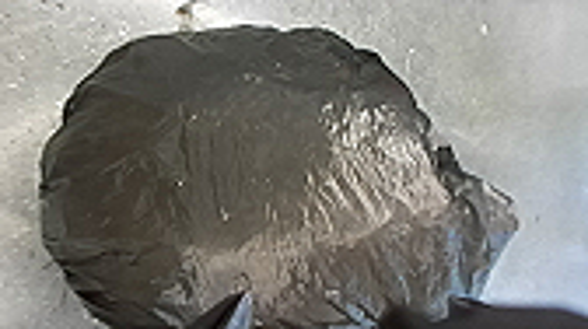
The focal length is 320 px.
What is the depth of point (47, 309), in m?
0.33
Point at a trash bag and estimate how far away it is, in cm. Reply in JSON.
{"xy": [253, 176], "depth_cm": 18.4}
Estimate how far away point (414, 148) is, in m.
0.20
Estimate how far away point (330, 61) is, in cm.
22.4
